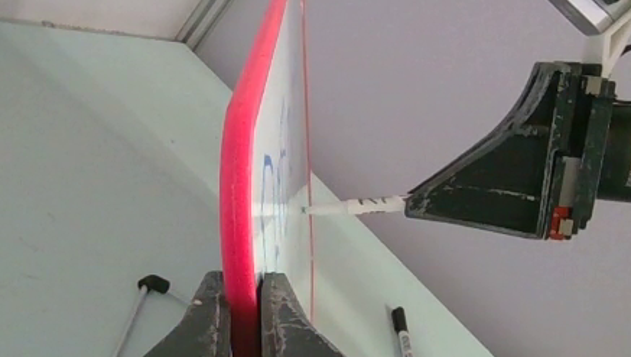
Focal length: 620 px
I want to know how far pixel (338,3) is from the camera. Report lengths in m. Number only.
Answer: 0.870
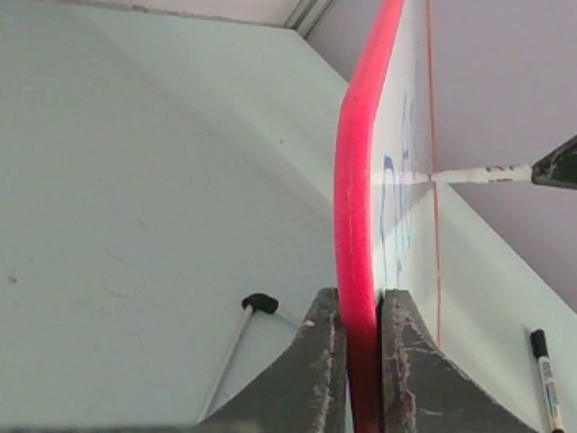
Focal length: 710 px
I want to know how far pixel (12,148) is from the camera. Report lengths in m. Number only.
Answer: 0.465
